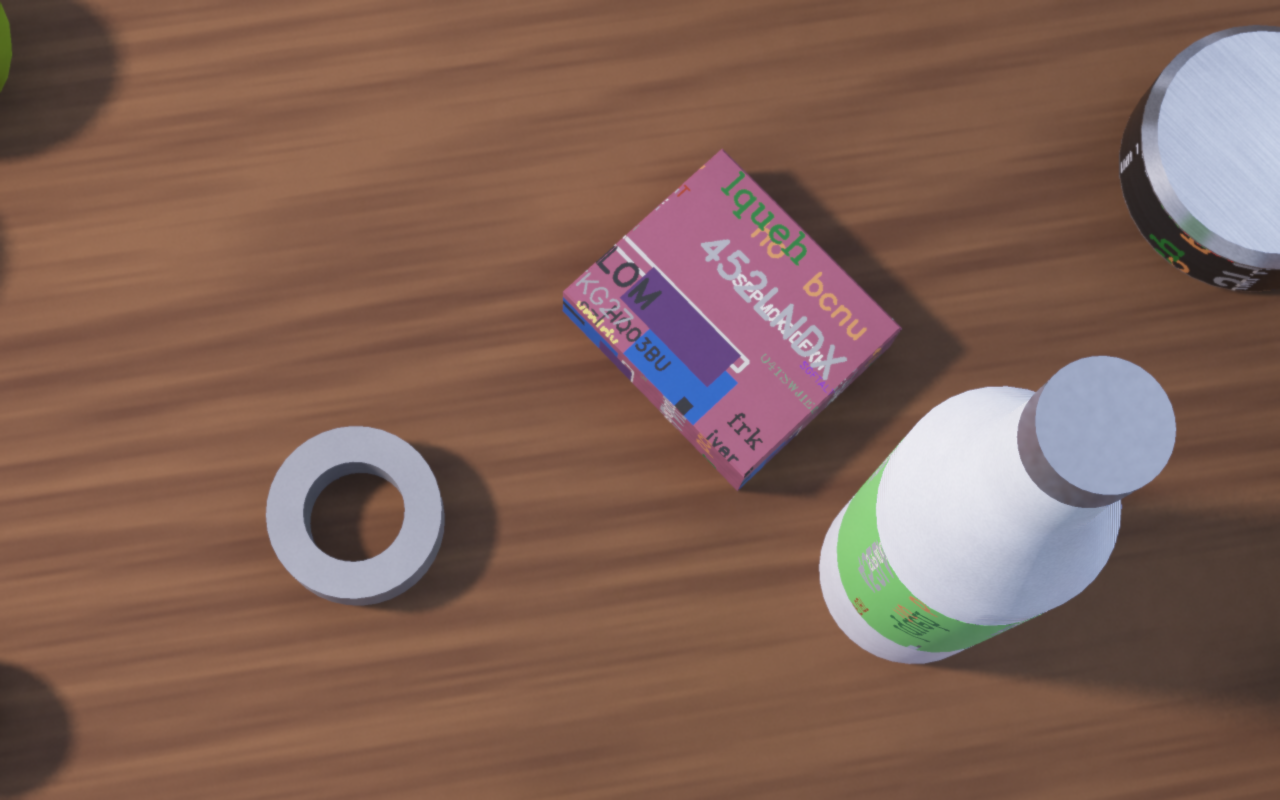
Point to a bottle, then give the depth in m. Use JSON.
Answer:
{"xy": [994, 510], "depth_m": 0.460}

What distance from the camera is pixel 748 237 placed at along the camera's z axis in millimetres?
633

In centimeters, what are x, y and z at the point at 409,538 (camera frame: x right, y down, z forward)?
(-7.3, 4.4, 61.3)

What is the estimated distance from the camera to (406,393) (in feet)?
2.110

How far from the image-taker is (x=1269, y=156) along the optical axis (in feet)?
2.090

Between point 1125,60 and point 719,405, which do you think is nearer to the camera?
point 719,405

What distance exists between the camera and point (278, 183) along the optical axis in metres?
0.657

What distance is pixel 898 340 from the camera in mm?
654

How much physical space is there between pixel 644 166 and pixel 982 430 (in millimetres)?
228

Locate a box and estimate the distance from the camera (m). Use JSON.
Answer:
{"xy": [729, 318], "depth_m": 0.627}

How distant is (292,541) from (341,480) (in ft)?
0.106

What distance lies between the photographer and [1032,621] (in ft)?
2.084

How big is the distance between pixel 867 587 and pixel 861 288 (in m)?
0.115

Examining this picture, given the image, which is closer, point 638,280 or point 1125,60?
point 638,280

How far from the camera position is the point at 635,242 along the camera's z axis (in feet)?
2.072

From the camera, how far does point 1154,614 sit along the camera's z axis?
0.637 m

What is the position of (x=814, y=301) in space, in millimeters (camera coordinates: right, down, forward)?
(56, -32, 630)

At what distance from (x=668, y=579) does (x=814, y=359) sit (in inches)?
3.37

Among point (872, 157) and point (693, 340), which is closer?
point (693, 340)
